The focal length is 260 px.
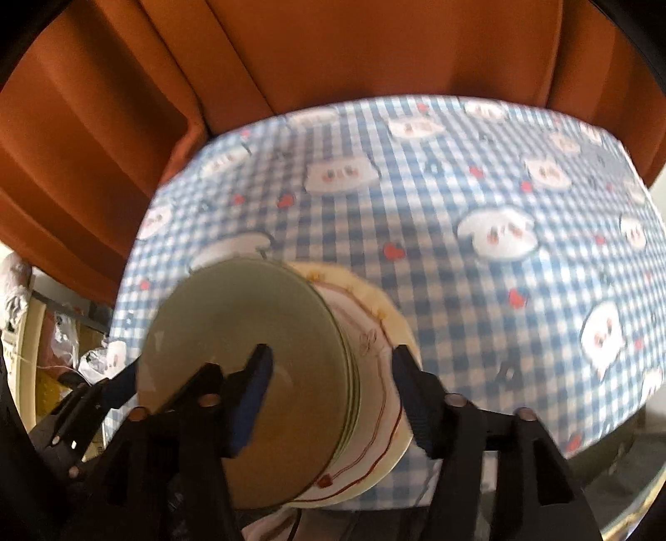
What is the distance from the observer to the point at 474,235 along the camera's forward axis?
25.0 centimetres

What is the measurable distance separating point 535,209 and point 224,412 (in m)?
0.38

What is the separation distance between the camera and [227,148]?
415 mm

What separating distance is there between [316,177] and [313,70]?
0.757 feet

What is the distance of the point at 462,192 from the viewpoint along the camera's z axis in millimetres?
276

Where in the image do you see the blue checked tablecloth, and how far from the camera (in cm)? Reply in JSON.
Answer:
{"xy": [479, 291], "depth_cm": 22.5}

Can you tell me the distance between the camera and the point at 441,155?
1.013 ft

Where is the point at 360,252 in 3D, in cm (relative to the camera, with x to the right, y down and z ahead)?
(3.1, -3.5, 26.7)

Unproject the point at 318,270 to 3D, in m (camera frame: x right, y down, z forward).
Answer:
(-0.011, -0.013, 0.217)

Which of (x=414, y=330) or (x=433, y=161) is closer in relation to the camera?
(x=414, y=330)

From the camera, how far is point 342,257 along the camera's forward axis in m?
0.27

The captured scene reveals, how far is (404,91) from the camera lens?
1.227 feet

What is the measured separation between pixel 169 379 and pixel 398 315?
0.542 ft

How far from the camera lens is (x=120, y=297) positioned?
0.32m

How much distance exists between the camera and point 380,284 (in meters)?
0.25

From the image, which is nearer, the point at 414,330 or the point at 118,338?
the point at 414,330

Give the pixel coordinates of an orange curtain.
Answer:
[375,42]

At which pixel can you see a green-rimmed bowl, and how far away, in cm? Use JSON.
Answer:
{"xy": [233, 316], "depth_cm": 14.2}

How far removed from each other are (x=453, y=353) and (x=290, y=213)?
24.2 cm

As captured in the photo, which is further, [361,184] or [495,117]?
[495,117]
